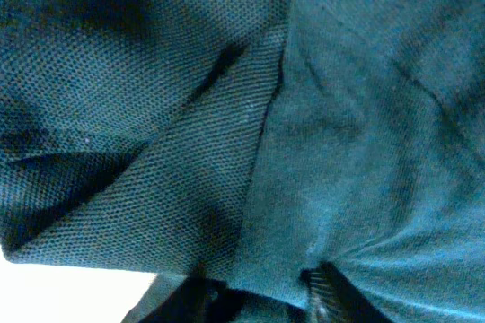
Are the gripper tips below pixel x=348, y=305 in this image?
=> no
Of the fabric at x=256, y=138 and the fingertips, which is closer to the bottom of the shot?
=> the fingertips
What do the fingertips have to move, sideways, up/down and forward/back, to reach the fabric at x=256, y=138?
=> left 2 millimetres, up 46 millimetres, back 3 millimetres
